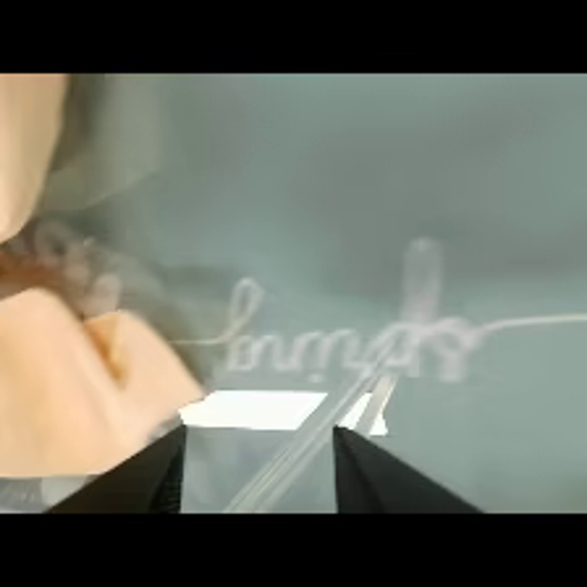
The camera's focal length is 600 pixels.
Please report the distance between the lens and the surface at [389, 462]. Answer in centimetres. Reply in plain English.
Its depth is about 16.1 centimeters.

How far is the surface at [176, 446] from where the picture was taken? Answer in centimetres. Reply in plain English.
17.4 centimeters or so.

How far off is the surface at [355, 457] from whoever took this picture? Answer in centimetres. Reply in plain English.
I'd say 16.8 centimeters.

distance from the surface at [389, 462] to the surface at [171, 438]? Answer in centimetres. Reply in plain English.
They're about 6.3 centimeters apart.

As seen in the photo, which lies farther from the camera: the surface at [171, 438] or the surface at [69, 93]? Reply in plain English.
That would be the surface at [69, 93].

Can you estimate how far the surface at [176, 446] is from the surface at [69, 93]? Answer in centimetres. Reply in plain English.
15.3 centimeters or so.

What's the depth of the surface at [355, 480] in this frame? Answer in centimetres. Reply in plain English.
It's 16.8 centimeters away.

